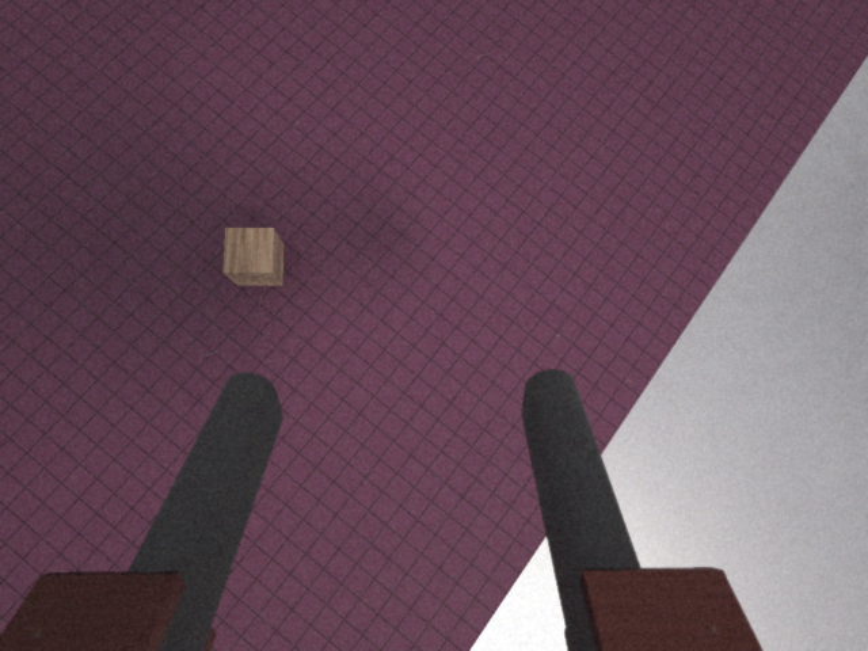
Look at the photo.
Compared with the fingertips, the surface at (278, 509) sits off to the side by 2.2 in to the left.
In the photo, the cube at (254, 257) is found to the left of the gripper.
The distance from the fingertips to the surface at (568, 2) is 9.7 in.
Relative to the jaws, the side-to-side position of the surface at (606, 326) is 3.5 in to the right.
